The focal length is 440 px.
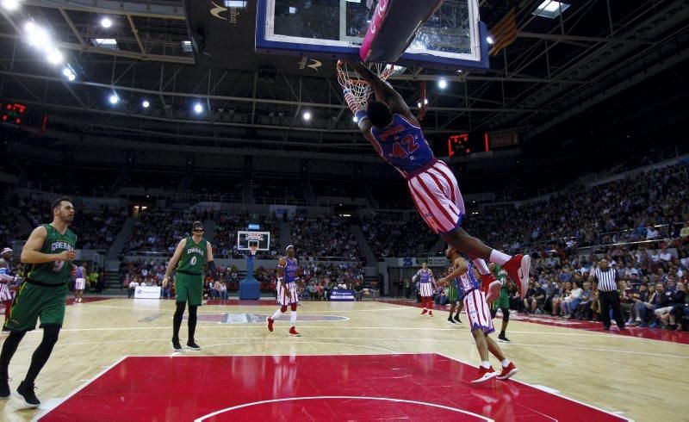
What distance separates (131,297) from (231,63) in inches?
555

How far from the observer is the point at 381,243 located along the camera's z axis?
115 feet

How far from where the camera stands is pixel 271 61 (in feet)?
59.0

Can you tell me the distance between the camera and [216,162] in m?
37.7

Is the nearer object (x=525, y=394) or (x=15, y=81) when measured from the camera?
(x=525, y=394)

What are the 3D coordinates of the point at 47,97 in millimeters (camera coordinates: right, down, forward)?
(-18882, -7208, 27797)

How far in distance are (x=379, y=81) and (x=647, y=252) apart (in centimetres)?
1675

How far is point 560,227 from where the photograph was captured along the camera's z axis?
81.7 ft

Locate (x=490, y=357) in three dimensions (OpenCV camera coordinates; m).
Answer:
(2.31, 2.32, 6.90)

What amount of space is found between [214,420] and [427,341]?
5818 mm

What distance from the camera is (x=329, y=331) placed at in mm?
10211

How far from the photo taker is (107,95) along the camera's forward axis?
26625mm

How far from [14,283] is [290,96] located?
716 inches

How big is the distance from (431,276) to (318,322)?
5546 millimetres

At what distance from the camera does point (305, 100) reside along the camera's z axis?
91.7 feet

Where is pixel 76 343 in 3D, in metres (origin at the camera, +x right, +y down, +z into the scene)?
(-4.74, 2.34, 7.72)

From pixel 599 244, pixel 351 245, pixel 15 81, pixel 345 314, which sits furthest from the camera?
pixel 351 245

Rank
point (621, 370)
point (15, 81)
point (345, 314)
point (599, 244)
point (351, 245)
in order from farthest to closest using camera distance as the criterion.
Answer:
point (351, 245) > point (15, 81) > point (599, 244) > point (345, 314) > point (621, 370)

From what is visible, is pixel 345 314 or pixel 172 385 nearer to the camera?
pixel 172 385

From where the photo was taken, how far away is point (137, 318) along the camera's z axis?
12562 millimetres

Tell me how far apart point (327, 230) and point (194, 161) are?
43.2ft

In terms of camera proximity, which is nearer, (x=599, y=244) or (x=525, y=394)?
(x=525, y=394)

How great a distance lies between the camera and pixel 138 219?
109 ft
